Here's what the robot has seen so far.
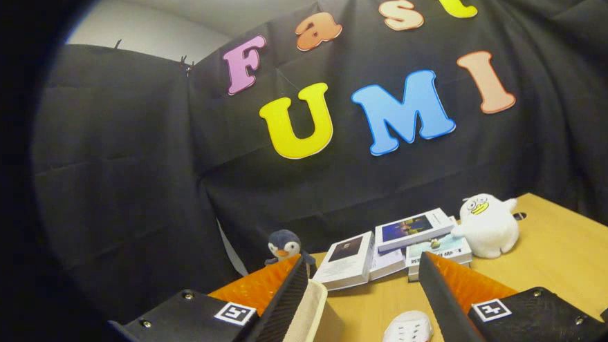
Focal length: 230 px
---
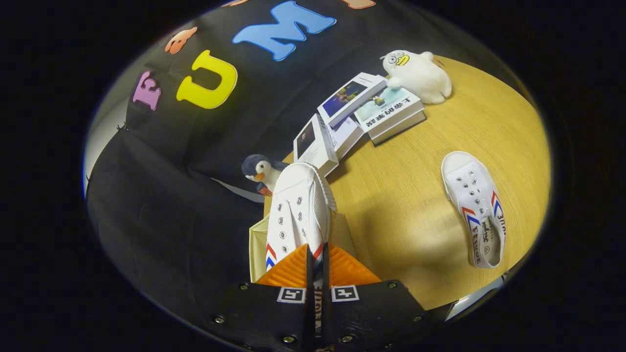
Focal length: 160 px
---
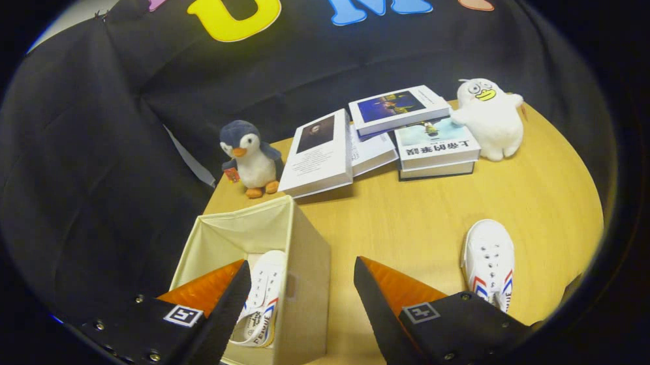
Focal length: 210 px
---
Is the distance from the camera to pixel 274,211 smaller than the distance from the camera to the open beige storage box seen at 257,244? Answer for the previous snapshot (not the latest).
Yes

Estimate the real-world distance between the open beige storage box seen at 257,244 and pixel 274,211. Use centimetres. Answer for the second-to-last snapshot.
25.2

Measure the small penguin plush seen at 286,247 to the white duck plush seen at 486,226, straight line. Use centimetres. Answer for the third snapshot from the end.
56.8

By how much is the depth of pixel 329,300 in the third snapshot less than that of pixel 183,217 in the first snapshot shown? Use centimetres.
68.6

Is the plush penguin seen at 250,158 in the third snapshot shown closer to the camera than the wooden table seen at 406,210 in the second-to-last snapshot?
No

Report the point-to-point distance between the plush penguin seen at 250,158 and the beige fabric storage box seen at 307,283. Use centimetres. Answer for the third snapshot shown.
38.2

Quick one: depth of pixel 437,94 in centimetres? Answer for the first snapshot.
74.6

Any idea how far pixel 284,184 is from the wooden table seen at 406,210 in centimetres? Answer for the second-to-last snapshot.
24.9

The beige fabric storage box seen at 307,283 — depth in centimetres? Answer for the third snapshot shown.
24.6

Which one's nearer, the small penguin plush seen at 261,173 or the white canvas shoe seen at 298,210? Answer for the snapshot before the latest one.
white canvas shoe

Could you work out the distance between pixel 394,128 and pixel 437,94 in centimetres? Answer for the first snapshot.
24.9

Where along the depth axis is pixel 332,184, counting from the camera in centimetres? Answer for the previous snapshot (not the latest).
48.6

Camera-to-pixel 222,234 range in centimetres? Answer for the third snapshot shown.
35.7

